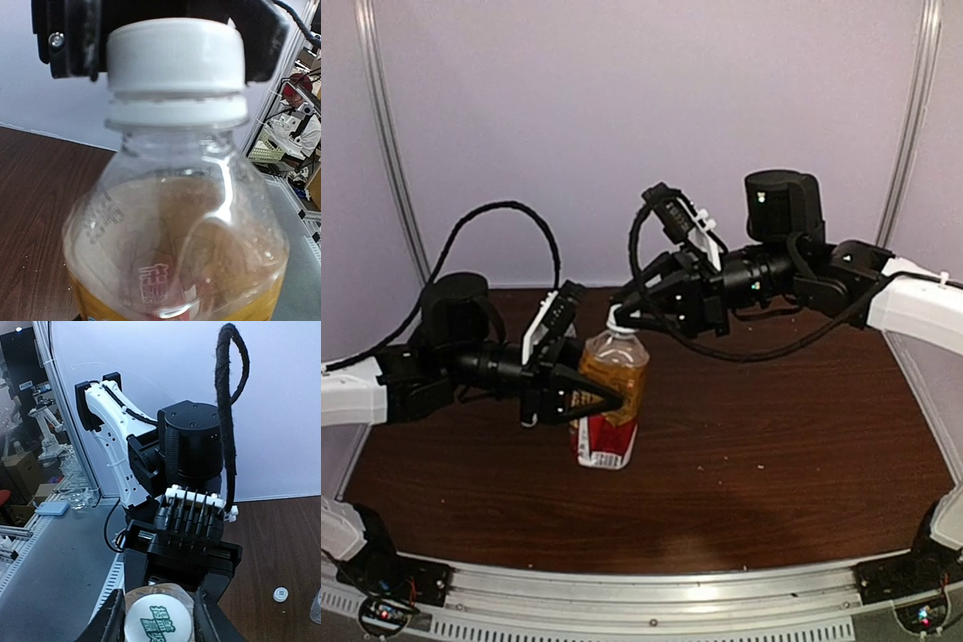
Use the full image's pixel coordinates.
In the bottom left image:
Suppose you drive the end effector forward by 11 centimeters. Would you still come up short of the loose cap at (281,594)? yes
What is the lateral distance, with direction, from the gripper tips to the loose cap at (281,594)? right by 10.1 inches
